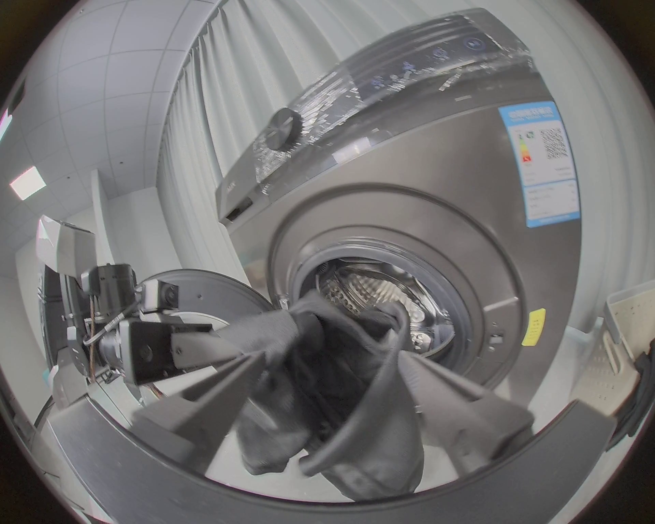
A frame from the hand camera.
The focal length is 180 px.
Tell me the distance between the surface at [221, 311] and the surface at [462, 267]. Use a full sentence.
From the surface at [221, 311] to the surface at [462, 267] it is 40.5 cm.
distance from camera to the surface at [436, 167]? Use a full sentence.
The range from the camera to the surface at [436, 167] is 13.8 cm.
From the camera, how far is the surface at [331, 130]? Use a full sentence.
Measured from the camera, the surface at [331, 130] is 16.8 cm away.
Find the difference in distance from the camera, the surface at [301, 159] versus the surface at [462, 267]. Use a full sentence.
With the surface at [462, 267] set to zero depth, the surface at [301, 159] sits at 4.1 cm.
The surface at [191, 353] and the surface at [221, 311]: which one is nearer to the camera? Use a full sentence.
Of the surface at [191, 353] and the surface at [221, 311], the shallower in depth is the surface at [191, 353].
